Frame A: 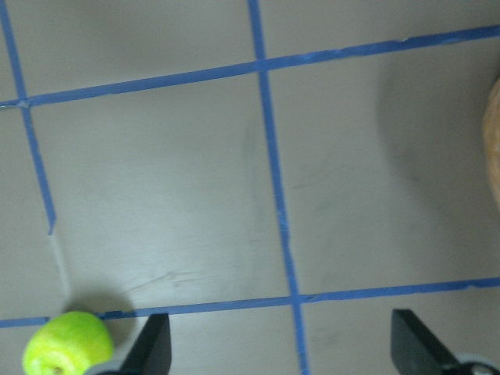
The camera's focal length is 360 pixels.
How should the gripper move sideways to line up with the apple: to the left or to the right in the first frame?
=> left
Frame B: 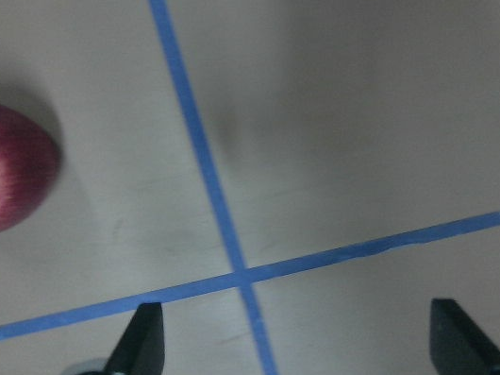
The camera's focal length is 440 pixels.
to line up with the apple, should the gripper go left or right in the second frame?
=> left
